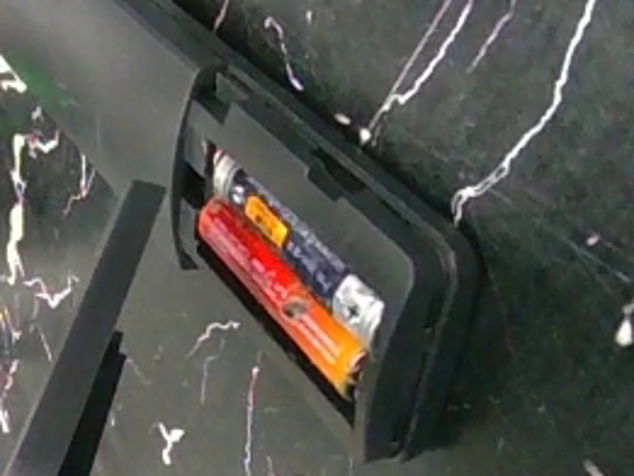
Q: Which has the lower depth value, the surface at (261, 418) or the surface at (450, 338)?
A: The surface at (450, 338).
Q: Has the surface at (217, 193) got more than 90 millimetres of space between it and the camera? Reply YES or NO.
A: YES.
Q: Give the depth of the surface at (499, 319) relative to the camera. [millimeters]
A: 136 millimetres.
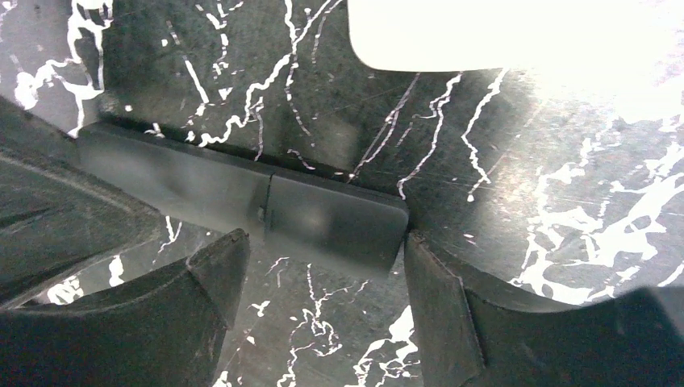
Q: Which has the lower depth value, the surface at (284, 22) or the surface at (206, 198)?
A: The surface at (284, 22).
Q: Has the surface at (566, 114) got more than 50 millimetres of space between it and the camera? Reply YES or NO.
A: YES.
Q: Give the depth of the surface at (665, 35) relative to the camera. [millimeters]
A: 97 millimetres.
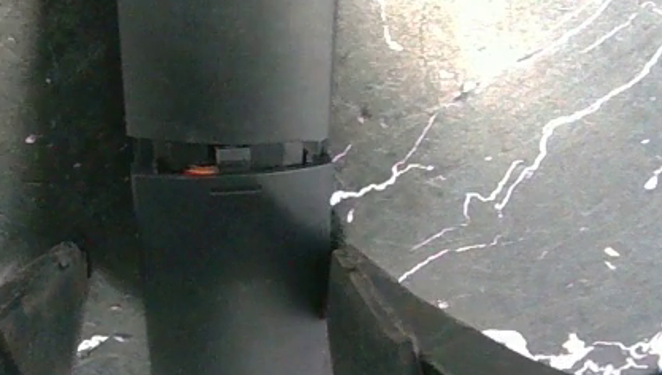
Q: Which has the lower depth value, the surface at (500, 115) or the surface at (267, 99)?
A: The surface at (267, 99).
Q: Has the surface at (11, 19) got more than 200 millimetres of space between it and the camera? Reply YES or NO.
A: NO.
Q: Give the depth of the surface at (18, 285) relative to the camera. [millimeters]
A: 110 millimetres.
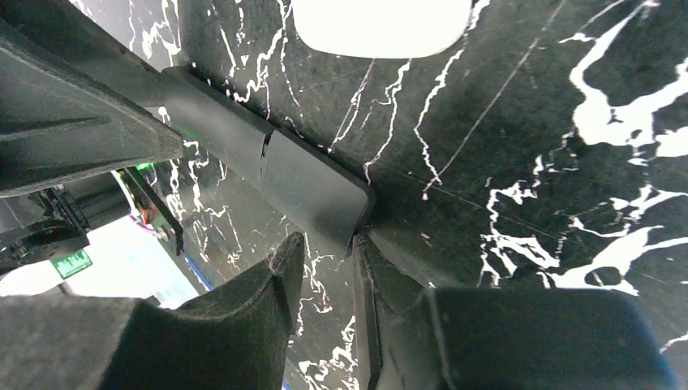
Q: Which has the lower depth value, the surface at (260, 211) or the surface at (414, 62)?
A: The surface at (414, 62).
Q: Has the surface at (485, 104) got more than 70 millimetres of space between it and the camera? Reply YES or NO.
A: YES.
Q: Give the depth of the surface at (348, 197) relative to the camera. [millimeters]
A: 145 millimetres.
